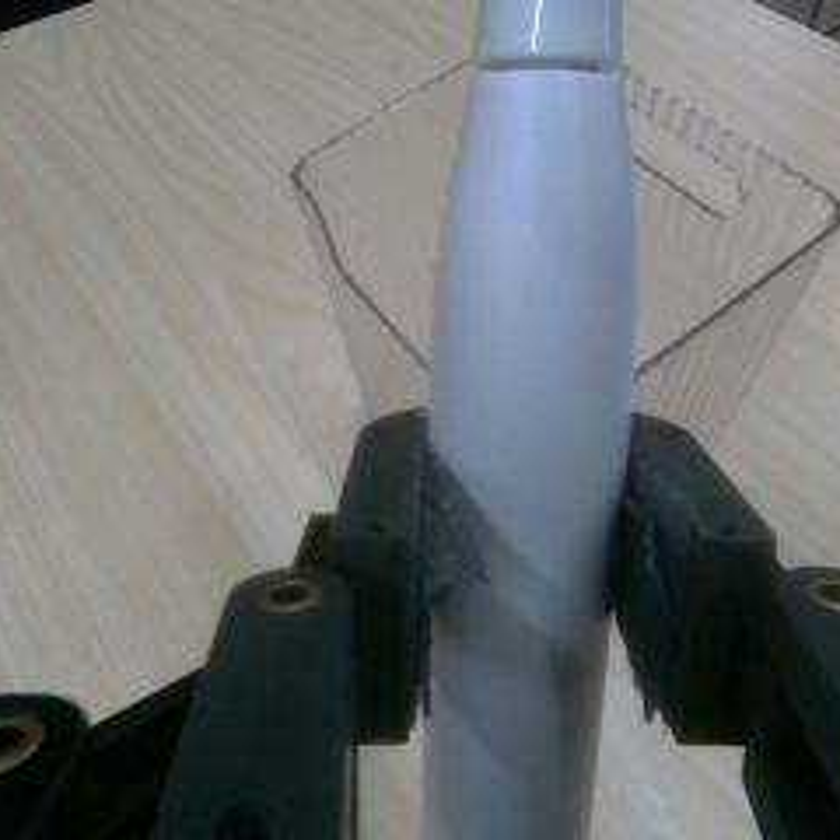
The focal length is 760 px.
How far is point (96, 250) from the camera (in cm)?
34.4
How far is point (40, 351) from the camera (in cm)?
31.0
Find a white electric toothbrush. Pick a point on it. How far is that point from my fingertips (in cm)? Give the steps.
Where the fingertips would meet: at (506, 464), depth: about 11.2 cm
White electric toothbrush: at (533, 316), depth: about 8.4 cm
Ahead = object depth - fingertip depth = 8.4 - 11.2 = -2.8 cm
Right of the fingertips: about 0.1 cm
Down from the fingertips: about -1.8 cm
Distance = sqrt(ahead^2 + right^2 + down^2) = sqrt((-2.8)^2 + 0.1^2 + (-1.8)^2) = 3.3 cm
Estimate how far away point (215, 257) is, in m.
0.339
